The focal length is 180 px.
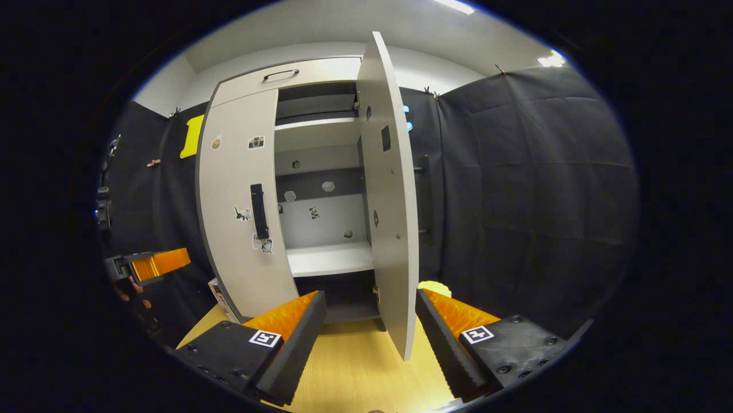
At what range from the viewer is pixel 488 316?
0.069 metres

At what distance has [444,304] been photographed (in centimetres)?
9.8

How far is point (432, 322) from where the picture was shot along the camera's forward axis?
87 mm

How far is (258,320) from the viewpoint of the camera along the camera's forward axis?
73 mm

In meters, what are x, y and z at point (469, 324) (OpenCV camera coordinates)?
(0.061, 0.071, 0.068)

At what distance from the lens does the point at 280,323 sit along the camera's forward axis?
0.077 meters

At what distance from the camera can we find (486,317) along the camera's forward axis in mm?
69

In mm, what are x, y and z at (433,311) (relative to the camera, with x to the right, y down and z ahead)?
(45, 69, 94)

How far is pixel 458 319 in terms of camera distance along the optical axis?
0.077 metres

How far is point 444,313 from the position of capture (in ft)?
0.288

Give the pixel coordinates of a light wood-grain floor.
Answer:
(355,367)
